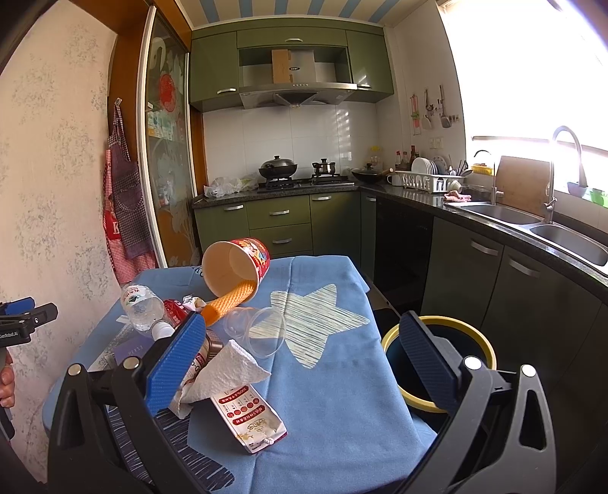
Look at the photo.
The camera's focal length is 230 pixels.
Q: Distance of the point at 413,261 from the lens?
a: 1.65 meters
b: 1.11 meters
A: b
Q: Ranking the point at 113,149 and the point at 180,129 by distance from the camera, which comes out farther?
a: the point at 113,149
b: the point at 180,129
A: b
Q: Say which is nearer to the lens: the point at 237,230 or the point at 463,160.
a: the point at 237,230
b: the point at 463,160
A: b
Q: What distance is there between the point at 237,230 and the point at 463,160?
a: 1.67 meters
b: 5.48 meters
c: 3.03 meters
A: a
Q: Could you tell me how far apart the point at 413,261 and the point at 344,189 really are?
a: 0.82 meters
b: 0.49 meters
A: a
